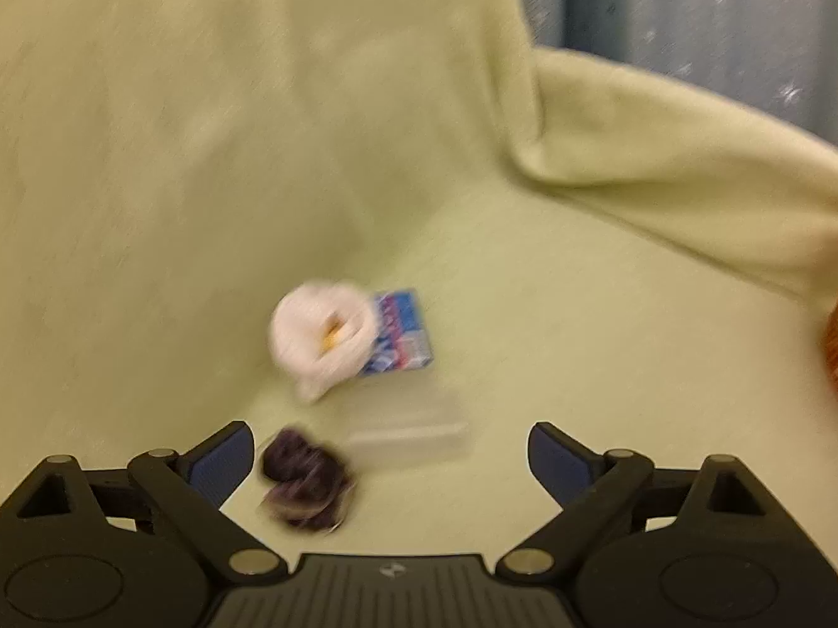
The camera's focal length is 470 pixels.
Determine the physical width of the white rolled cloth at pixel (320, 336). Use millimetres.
74
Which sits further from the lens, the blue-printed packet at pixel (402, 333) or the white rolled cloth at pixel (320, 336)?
blue-printed packet
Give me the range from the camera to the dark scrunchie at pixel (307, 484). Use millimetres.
235
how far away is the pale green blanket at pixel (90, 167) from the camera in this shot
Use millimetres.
173
